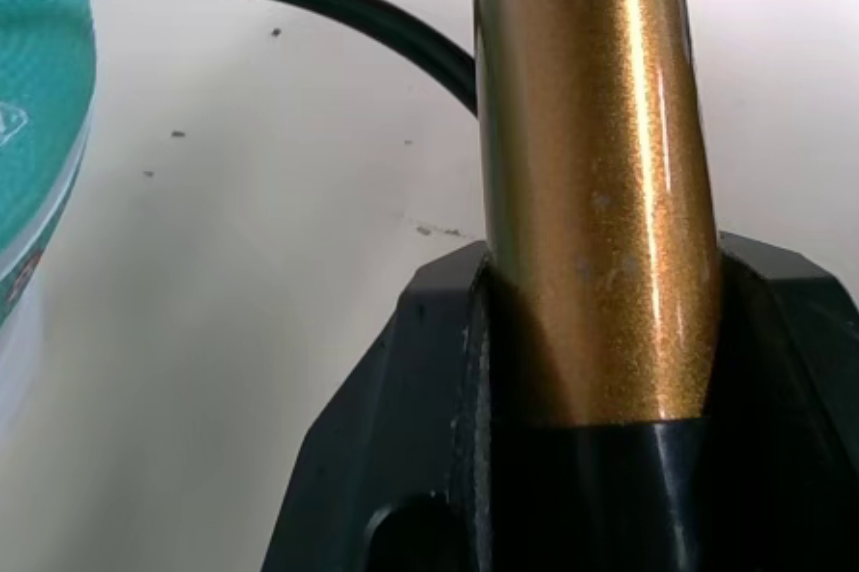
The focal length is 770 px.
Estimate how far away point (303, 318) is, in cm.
18.1
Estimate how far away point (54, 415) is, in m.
0.159
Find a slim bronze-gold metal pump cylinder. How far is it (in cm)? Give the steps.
Position in the image: (598, 191)
Opposite edges: (487, 186), (708, 177)
Apparent size = √((708 − 487)² + (186 − 177)²) = 221 px
Physical size ≈ 2.4 cm
Depth = focal length × physical size ÷ apparent size = 770 × 2.4 ÷ 221 = 8.4 cm
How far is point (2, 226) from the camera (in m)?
0.118
